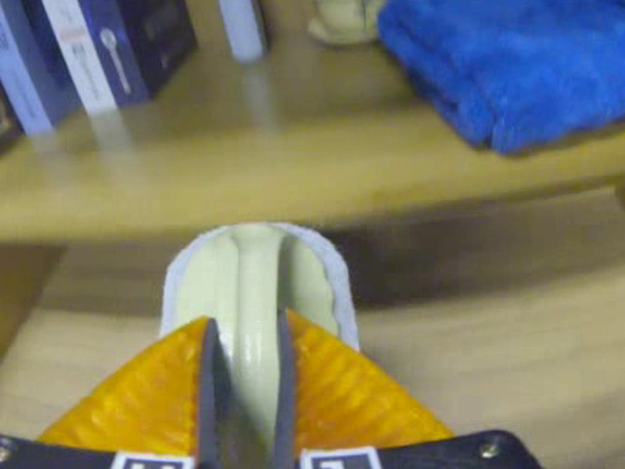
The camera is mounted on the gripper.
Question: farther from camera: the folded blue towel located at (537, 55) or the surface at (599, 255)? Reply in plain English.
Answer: When the folded blue towel located at (537, 55) and the surface at (599, 255) are compared by camera distance, the farther is the surface at (599, 255).

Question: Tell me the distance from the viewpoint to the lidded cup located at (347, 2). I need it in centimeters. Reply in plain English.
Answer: The depth of the lidded cup located at (347, 2) is 38.0 cm.

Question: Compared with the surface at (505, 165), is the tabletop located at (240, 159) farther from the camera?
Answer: Yep

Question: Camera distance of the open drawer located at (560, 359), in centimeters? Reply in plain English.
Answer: From where the picture was taken, the open drawer located at (560, 359) is about 28.9 cm away.

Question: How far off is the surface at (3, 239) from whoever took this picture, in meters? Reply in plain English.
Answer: Relative to the camera, the surface at (3, 239) sits at a depth of 0.287 m.

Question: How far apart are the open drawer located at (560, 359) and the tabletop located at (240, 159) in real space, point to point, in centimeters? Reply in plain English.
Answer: In the real scene, the open drawer located at (560, 359) and the tabletop located at (240, 159) are separated by 25.7 cm, point to point.

